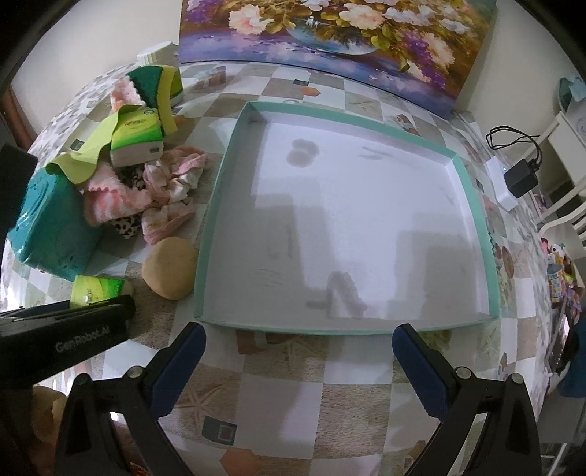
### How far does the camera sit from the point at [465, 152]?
29.7 cm

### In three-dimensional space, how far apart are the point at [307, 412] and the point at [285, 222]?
15.7 cm

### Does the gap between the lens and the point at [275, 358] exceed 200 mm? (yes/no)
No

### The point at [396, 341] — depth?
9.7 cm

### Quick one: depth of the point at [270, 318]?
16.4 cm

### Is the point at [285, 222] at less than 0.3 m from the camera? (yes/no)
Yes

